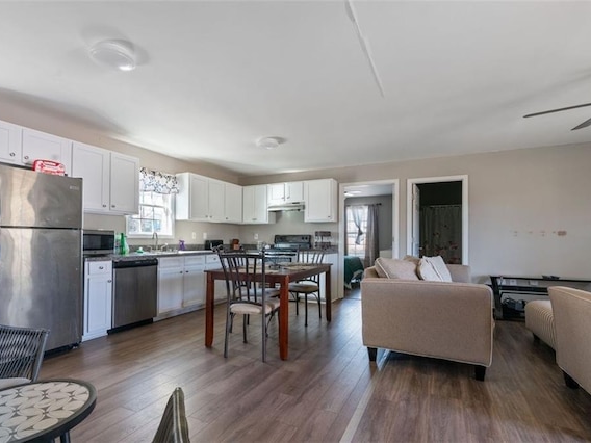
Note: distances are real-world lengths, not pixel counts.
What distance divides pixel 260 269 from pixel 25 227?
83.6 inches

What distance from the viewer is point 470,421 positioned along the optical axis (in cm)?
193

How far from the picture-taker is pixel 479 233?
194 inches

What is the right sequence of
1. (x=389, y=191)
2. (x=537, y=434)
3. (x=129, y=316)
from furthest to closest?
(x=389, y=191) → (x=129, y=316) → (x=537, y=434)

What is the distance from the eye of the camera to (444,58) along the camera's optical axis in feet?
7.86

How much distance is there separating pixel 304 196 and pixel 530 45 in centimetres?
400

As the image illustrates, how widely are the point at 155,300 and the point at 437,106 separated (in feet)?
13.0

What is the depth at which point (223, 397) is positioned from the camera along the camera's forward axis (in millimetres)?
2149

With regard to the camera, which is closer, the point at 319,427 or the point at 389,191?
the point at 319,427

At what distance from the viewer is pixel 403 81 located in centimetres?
273

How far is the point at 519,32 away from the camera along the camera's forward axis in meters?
2.10

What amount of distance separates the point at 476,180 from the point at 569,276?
5.84ft

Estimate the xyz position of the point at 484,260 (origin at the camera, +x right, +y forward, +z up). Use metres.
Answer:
(2.84, 4.89, -0.59)

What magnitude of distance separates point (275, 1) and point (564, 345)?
3023mm

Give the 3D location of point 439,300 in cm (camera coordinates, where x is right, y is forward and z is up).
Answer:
(113, 254, -62)

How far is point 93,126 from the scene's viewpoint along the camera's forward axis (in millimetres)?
3653

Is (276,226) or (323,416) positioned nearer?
(323,416)

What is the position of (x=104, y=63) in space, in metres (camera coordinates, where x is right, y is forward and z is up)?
(-1.41, 2.27, 1.16)

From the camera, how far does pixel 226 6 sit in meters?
1.82

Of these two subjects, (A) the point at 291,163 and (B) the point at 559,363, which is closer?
(B) the point at 559,363

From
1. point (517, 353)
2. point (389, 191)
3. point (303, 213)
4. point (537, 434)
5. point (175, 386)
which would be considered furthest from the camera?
point (389, 191)

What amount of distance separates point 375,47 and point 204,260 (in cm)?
375

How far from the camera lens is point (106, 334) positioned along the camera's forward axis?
3451 mm
